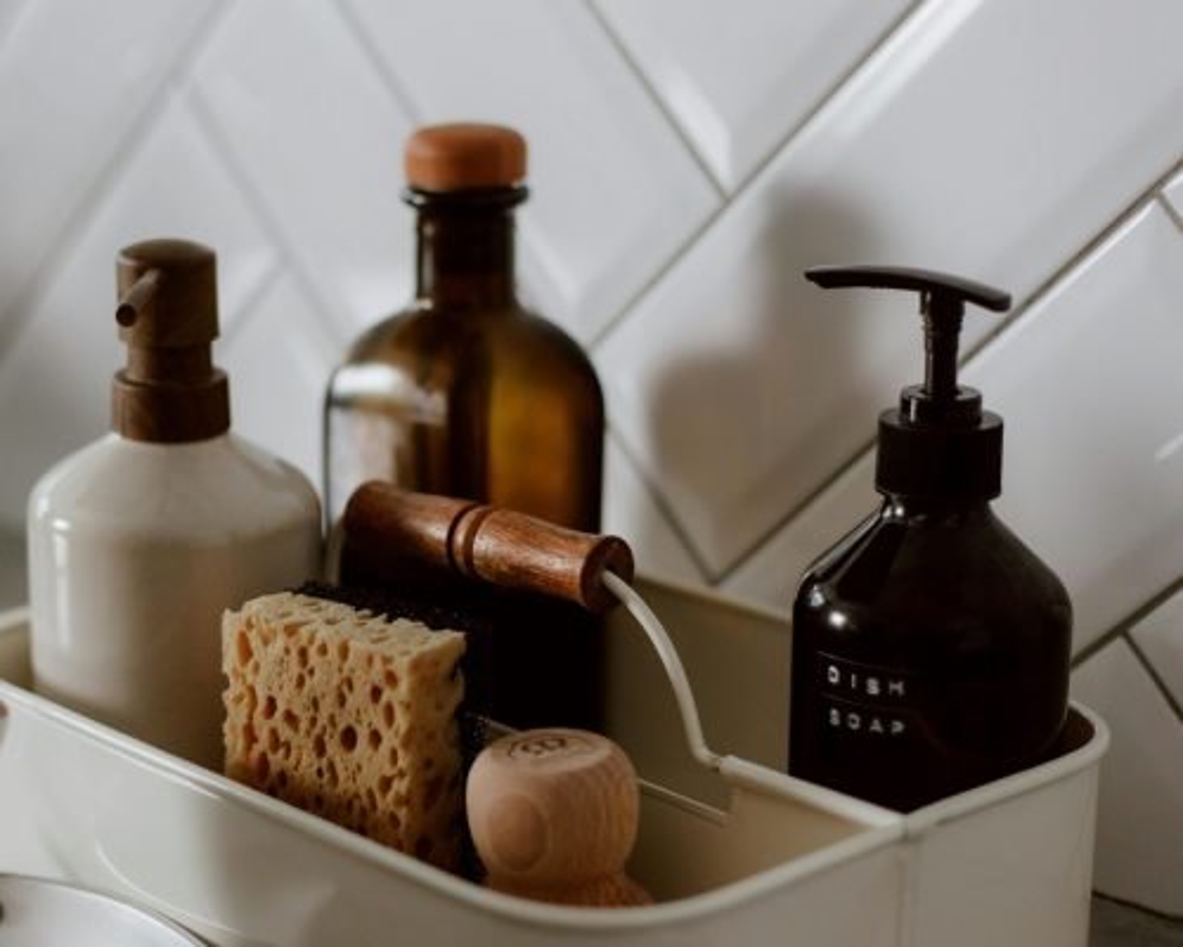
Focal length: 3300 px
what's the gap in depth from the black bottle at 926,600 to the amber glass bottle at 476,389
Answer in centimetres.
14.3 cm
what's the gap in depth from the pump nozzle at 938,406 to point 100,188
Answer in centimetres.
41.7 cm
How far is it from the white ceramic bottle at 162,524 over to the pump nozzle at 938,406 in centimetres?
22.7 cm
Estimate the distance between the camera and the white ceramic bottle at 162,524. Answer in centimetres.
93.8 cm
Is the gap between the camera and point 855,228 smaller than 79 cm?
no
